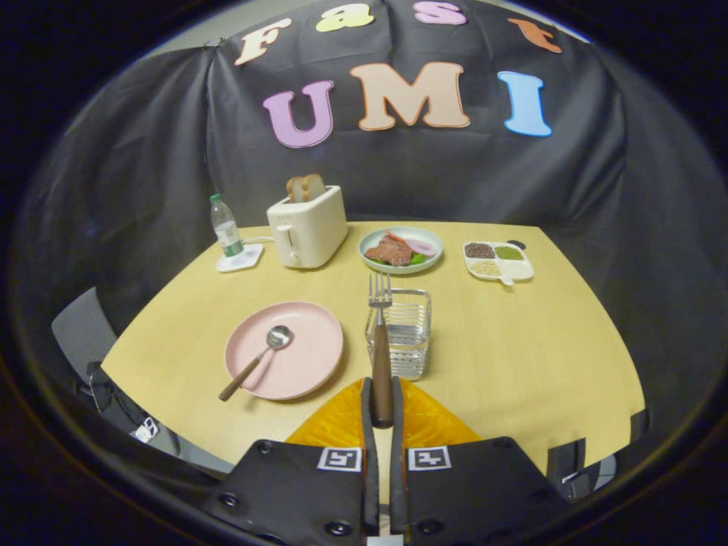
**Question:** Am I right that the wooden table seen at (515, 357) is closer to the camera than the white toaster seen at (306, 226), or not?
**Answer:** Yes.

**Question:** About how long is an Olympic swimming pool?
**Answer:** An Olympic swimming pool is 50 metres long.

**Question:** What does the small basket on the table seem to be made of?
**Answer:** Shiny metal wire

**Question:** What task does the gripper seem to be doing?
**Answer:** Moving a fork, perhaps setting the table

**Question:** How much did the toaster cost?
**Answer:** I can't tell the toaster's price from the photo.

